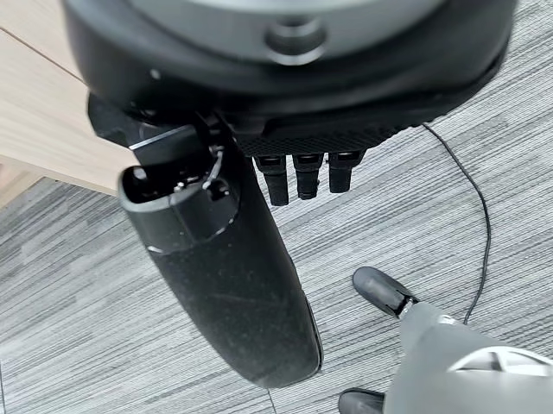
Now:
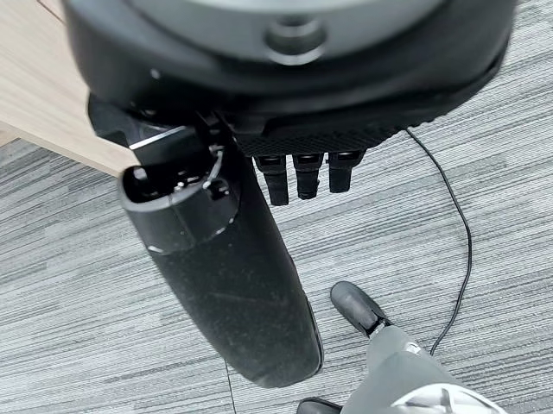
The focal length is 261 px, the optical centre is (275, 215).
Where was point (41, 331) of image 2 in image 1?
[78, 363]
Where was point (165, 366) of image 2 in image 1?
[201, 378]
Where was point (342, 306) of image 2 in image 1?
[366, 291]
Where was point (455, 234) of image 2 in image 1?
[469, 201]
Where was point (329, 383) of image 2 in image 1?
[366, 371]
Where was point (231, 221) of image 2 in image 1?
on the gripper
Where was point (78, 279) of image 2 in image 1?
[107, 307]
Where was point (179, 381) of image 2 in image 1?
[217, 391]
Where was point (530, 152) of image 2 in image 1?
[530, 107]
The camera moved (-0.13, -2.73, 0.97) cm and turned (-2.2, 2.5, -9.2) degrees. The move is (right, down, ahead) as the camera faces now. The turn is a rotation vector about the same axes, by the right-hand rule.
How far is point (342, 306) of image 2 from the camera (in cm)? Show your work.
Match in image 1: (366, 291)
Lens distortion: small
Without the rotation = (366, 291) rotated by (2.2, -2.5, 9.2) degrees = (340, 292)
Parallax in y = 292 - 306 = -14 px
Pixels from centre = 292 - 215 = 77 px
Depth = (focal length * move down - pixels from centre * move ahead) / parallax = (261 * (-2.73) - 77 * 0.97) / (-14) = (-712.53 - 74.69) / (-14) = -787.22 / (-14) = 56.2 cm
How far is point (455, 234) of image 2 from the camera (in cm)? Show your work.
Match in image 1: (469, 201)
Lens distortion: small
Without the rotation = (469, 201) rotated by (2.2, -2.5, 9.2) degrees = (453, 221)
Parallax in y = 221 - 234 = -13 px
Pixels from centre = 221 - 215 = 6 px
Depth = (focal length * move down - pixels from centre * move ahead) / parallax = (261 * (-2.73) - 6 * 0.97) / (-13) = (-712.53 - 5.82) / (-13) = -718.35 / (-13) = 55.3 cm
